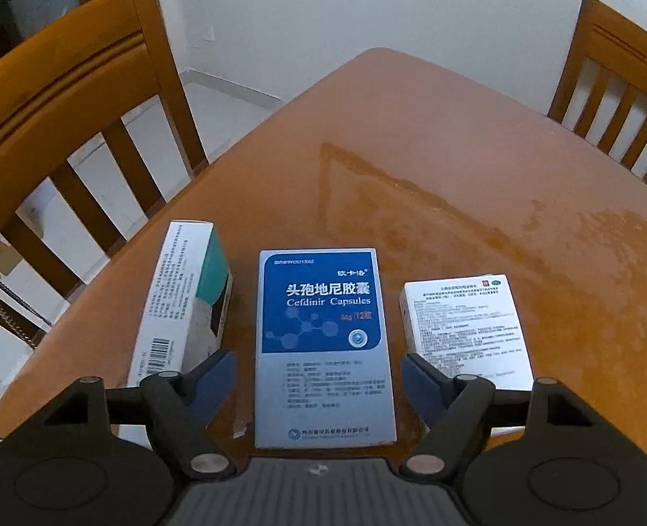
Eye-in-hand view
What's the depth of the spot at (285, 312) in this frame, in metres? roughly 0.197 m
I want to know how far the spot at (503, 403) is from the camera. I need it in metres. roughly 0.083 m
Does the camera see the spot at (384, 208) from a shorter distance than the spot at (11, 354)? Return a boolean. true
Distance from camera to the spot at (447, 210): does it exceed 0.1 m? Return a boolean. true
